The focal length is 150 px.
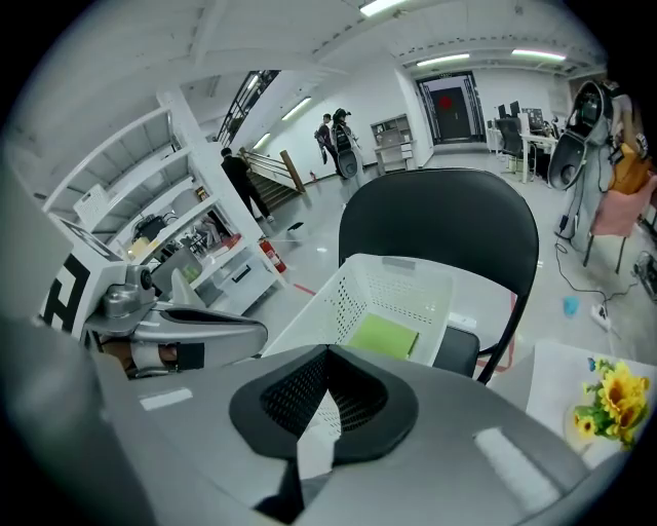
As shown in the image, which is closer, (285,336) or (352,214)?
(285,336)

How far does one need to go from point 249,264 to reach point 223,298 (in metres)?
0.539

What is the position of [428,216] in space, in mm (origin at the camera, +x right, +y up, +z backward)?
(194, 101, -264)

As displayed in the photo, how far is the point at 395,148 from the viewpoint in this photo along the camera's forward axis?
9.096 feet

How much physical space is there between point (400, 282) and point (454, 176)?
250 mm

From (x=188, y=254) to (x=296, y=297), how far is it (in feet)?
3.065

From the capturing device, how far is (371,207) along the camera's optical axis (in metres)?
0.343

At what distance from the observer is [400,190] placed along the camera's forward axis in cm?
28.7

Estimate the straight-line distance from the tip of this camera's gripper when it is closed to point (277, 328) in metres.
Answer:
1.194

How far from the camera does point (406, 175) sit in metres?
0.271

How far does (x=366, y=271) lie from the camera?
1.354 feet

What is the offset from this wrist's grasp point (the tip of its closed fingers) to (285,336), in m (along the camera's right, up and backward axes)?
(-0.083, -0.090, -0.196)

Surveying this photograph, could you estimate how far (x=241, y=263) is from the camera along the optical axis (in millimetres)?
1168

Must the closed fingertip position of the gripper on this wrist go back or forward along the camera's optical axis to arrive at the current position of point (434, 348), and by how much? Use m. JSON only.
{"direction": "forward", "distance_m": 0.070}

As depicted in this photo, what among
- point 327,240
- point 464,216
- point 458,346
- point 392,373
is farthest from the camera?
point 327,240

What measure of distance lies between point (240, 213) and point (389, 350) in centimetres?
168.3

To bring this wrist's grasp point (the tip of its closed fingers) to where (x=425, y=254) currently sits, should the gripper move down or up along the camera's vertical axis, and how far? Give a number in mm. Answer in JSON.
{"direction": "up", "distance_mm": 82}

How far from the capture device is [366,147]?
3239 mm

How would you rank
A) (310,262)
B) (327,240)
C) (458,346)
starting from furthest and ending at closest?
(327,240), (310,262), (458,346)

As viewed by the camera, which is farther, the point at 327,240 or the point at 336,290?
the point at 327,240

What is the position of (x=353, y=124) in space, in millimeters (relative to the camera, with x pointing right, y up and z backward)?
(603, 3497, -2973)

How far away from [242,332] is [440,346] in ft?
1.503

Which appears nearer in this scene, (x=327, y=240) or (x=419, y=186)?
(x=419, y=186)

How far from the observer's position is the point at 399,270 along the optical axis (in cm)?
33.6

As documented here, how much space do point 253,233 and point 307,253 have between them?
670mm

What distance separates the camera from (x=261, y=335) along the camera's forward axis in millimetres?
116

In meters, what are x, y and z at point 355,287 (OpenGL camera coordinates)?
(0.077, -0.055, -0.438)
